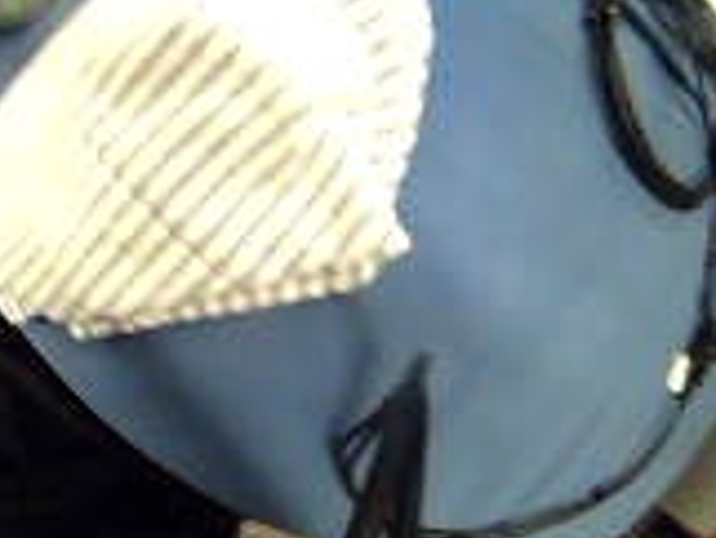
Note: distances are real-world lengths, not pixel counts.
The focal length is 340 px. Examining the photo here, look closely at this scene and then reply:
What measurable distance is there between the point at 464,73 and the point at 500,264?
94mm

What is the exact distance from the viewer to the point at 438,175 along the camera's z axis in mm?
153

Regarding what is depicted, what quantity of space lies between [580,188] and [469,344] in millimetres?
100

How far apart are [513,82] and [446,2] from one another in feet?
0.180

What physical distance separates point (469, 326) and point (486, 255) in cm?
3.4

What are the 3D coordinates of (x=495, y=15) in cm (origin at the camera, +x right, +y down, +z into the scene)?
(8.3, -13.0, 15.0)

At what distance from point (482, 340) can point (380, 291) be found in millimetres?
57

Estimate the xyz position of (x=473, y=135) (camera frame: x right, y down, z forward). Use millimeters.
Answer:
(57, -60, 154)

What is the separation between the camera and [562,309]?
17.4 cm

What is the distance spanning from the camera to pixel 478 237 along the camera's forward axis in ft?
0.525

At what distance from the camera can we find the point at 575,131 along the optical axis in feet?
0.539

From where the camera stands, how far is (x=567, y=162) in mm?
165

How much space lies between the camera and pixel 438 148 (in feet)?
0.498

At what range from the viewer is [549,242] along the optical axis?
16.8cm

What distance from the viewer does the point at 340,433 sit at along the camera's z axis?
160 millimetres

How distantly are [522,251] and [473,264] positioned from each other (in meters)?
0.028

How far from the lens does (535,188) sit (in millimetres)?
163

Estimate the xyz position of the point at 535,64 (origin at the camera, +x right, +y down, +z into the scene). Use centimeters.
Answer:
(10.2, -10.2, 15.6)
